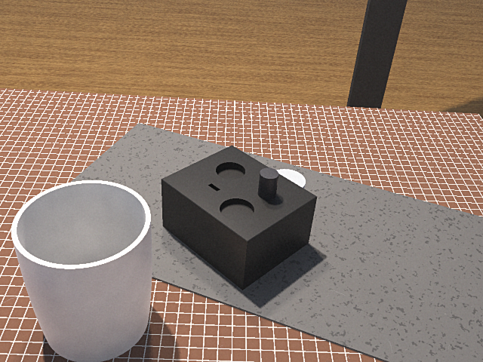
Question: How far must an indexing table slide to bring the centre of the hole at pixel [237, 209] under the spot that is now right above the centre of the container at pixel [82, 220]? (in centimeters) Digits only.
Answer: 13.6

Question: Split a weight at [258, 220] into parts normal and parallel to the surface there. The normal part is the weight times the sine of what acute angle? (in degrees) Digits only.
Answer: 90

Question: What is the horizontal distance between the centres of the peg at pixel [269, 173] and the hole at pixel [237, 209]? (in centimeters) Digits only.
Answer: 3.6

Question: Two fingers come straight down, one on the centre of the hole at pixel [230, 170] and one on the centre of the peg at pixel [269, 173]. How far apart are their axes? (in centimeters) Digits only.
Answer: 4.8

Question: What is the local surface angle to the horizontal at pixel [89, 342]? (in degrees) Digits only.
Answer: 85

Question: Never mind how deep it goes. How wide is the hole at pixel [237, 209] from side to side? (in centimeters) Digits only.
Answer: 3.1

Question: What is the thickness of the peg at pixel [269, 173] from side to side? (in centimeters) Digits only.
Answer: 1.7

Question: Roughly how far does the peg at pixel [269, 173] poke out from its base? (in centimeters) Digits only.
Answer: 2.4

